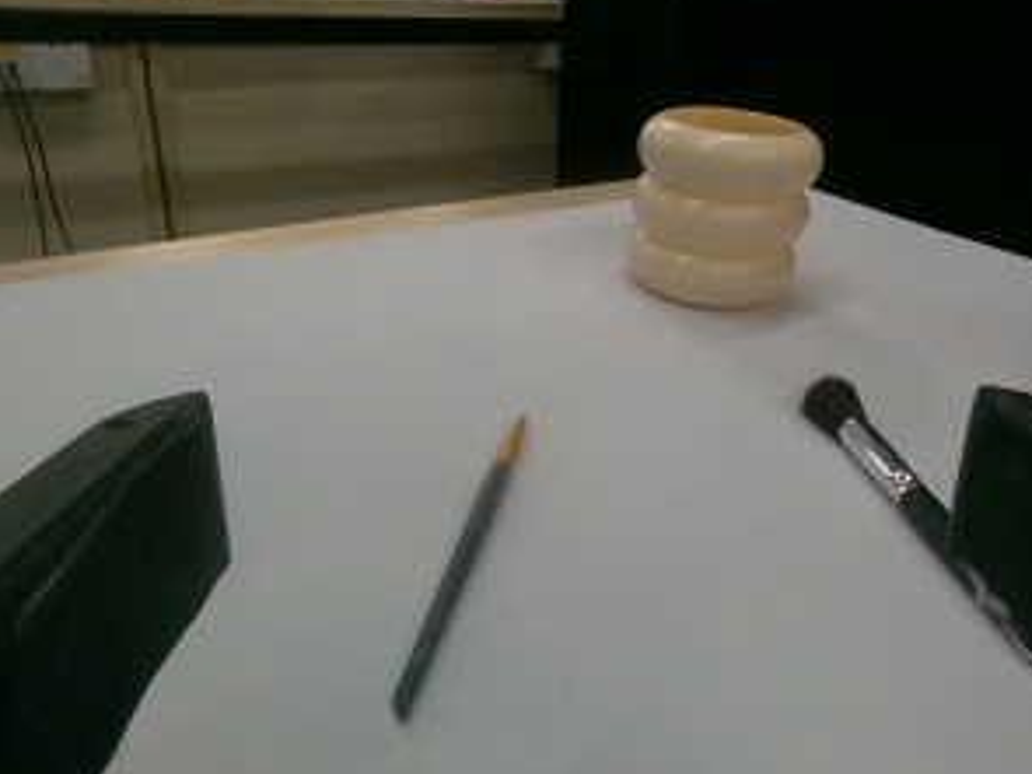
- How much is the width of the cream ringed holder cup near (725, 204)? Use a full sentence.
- The estimated width of the cream ringed holder cup near (725, 204) is 9.6 centimetres.
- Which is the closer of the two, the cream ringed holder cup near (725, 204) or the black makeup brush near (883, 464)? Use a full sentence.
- Comparing how far the cream ringed holder cup near (725, 204) and the black makeup brush near (883, 464) are from the camera, the nearer is the black makeup brush.
